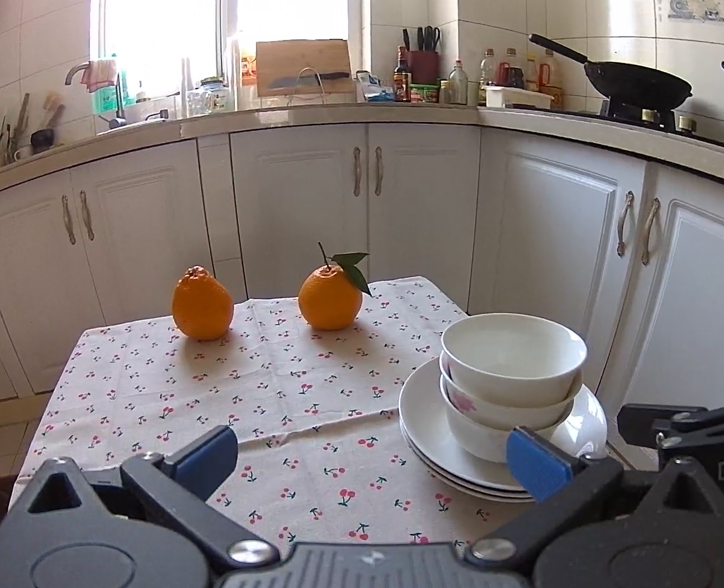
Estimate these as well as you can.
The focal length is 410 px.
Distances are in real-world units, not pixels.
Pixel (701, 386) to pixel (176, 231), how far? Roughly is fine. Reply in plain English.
1.31 m or so.
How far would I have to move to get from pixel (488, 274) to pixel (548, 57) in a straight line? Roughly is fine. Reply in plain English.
Close to 0.94 m.
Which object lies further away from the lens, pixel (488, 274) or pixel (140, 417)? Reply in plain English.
Pixel (488, 274), by depth.
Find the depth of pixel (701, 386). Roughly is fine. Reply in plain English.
Roughly 0.59 m.
